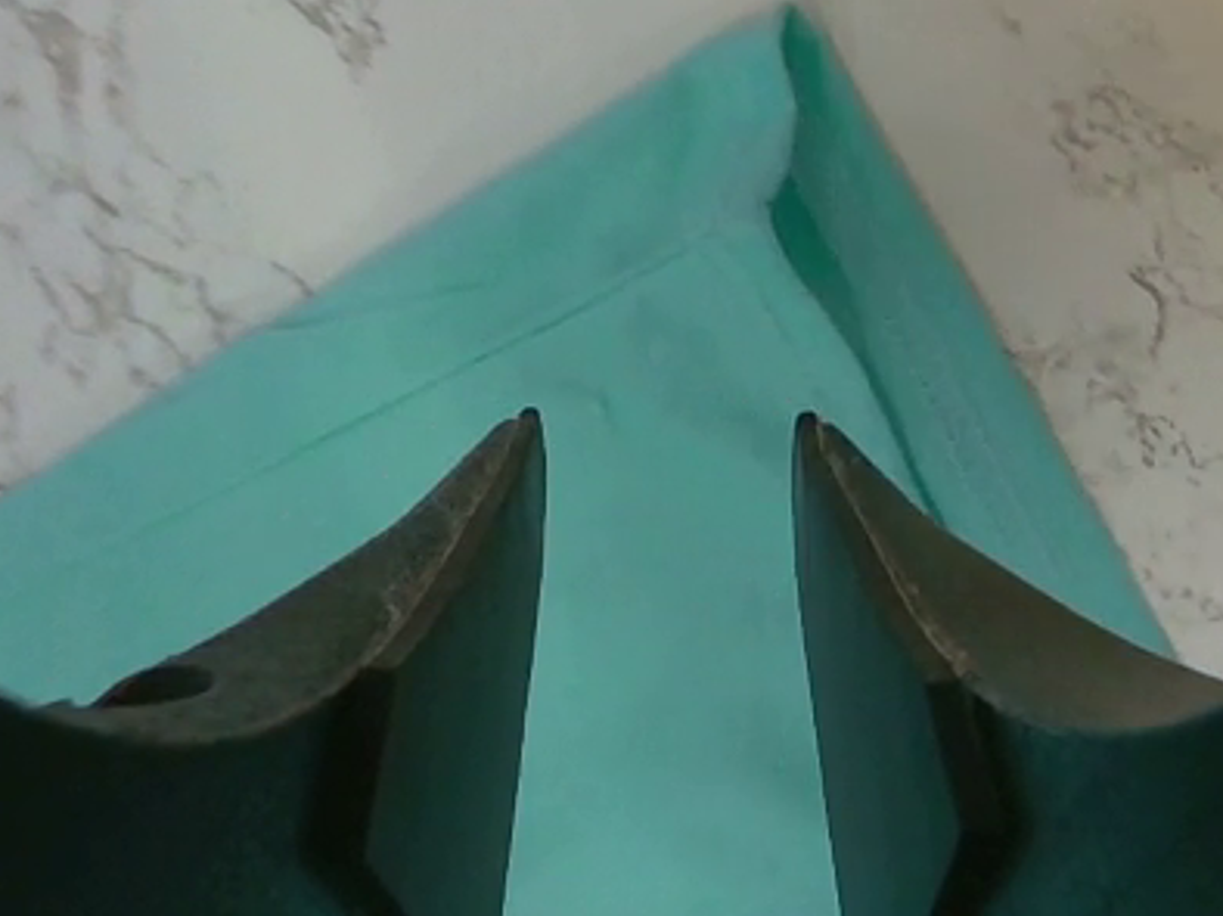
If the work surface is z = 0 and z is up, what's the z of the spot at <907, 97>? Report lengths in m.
0.000
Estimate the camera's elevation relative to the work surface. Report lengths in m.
0.208
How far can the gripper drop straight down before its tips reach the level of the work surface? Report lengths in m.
0.073
